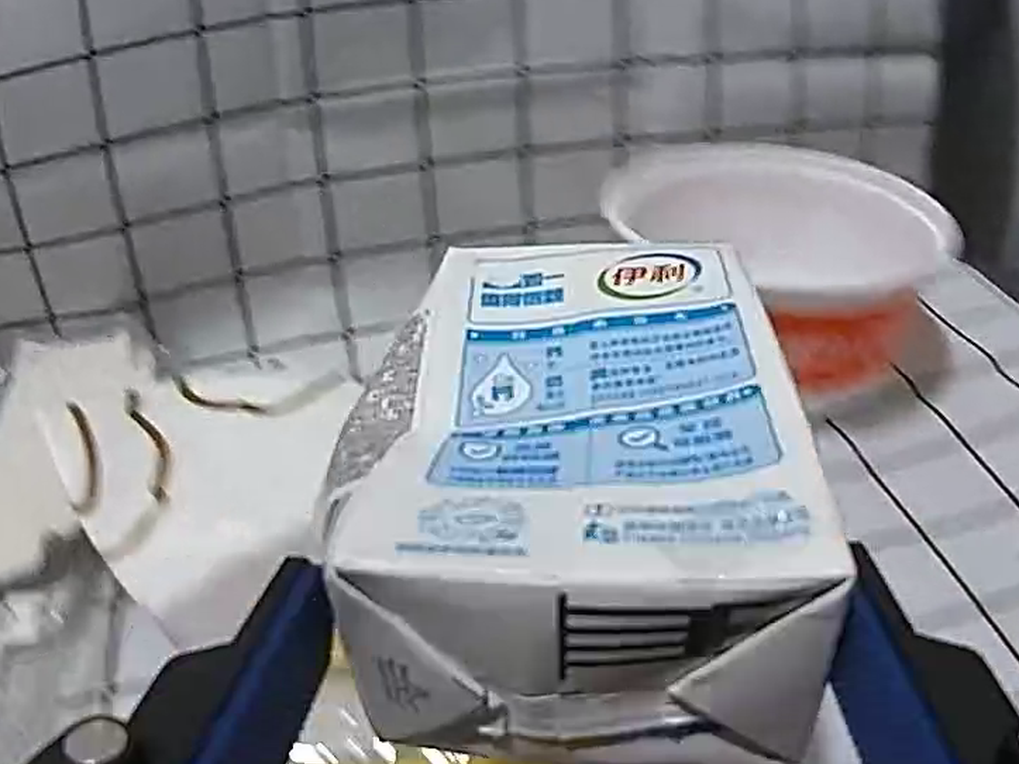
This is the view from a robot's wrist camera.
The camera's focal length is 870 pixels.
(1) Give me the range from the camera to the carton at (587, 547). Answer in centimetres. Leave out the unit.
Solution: 10.4
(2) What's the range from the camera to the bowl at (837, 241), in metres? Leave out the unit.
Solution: 0.396
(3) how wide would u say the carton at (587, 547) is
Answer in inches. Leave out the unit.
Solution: 2.7
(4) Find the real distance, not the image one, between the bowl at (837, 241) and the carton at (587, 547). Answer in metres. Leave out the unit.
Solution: 0.327
